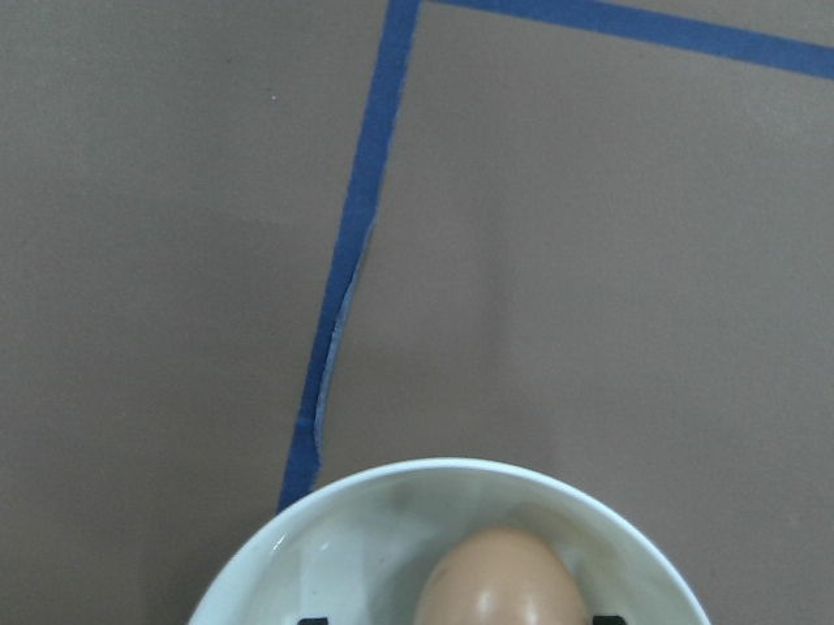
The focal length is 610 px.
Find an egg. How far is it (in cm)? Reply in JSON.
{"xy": [502, 578], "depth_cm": 14.3}
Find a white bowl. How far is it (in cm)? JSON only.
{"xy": [348, 556], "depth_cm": 16.7}
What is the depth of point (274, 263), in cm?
18.0
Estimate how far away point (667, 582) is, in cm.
12.7
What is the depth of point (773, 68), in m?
0.184
